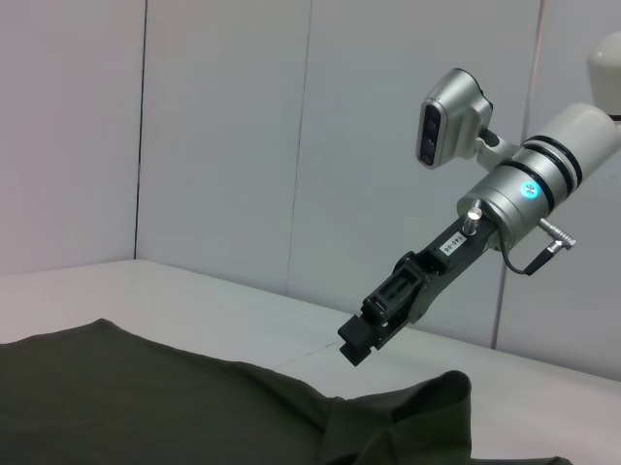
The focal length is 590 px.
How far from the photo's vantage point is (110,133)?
1.159 meters

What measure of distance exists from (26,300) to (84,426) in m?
0.437

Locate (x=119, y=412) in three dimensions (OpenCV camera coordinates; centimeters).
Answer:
(-17.6, 16.8, 56.9)

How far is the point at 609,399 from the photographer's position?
72.7cm

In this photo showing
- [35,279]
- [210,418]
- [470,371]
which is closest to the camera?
[210,418]

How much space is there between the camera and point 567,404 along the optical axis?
0.698 m

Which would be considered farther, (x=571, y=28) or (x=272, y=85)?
(x=272, y=85)

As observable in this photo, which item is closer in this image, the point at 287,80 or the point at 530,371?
the point at 530,371

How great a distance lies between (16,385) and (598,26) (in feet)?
2.679

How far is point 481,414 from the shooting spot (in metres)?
0.648

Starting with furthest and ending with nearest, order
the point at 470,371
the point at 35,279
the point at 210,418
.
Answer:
the point at 35,279, the point at 470,371, the point at 210,418

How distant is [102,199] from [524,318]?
805 mm

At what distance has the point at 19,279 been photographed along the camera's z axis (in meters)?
1.023

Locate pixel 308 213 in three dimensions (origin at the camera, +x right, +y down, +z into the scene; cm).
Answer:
(0.7, -4.1, 104.8)

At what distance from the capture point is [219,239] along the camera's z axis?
1160 mm

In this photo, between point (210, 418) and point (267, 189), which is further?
point (267, 189)

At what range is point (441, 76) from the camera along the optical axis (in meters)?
0.898

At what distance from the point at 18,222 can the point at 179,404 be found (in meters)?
0.608

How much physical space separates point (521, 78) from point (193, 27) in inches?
24.43

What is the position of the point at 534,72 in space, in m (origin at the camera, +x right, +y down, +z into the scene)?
(0.318, -0.228, 0.826)

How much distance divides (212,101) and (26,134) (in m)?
0.330

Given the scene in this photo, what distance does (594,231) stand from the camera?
2.643 ft

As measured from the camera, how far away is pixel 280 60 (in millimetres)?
1042
